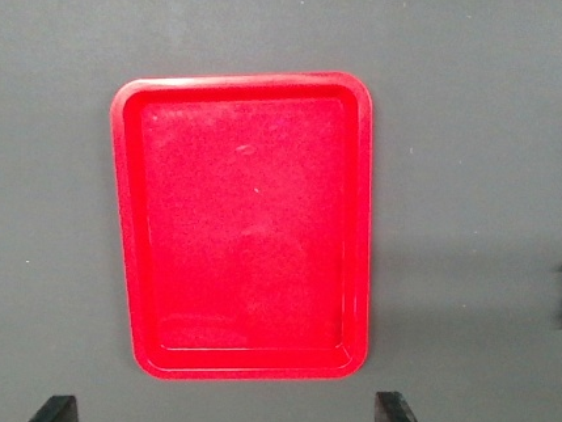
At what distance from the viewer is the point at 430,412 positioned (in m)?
0.607

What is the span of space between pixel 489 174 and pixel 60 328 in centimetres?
52.0

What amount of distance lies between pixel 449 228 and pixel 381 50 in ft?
0.670

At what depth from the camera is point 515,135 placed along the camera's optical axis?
0.546 metres

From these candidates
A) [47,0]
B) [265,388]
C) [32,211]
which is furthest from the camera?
[265,388]

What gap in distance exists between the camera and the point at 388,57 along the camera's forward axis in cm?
53.2

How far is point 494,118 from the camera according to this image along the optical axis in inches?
21.39

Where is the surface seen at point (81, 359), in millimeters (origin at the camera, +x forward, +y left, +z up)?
(598, 242, -181)

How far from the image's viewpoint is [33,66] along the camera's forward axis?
21.07 inches

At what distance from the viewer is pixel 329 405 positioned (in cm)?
60.6

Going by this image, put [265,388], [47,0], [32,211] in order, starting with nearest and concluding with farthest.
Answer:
[47,0], [32,211], [265,388]

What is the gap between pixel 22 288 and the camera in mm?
582

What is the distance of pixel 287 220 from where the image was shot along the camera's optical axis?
1.848 ft

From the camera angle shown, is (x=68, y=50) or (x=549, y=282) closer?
(x=68, y=50)

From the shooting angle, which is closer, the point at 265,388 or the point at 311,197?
the point at 311,197

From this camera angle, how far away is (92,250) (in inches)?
22.54

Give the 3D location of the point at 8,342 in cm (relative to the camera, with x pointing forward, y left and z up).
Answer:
(59.5, 33.2, -16.0)

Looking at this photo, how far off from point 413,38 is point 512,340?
0.356 metres

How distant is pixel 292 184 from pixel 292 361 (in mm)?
204

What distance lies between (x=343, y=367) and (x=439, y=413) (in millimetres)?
143

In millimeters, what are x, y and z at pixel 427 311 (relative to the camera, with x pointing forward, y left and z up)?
(583, -168, -115)

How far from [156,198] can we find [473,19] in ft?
1.241
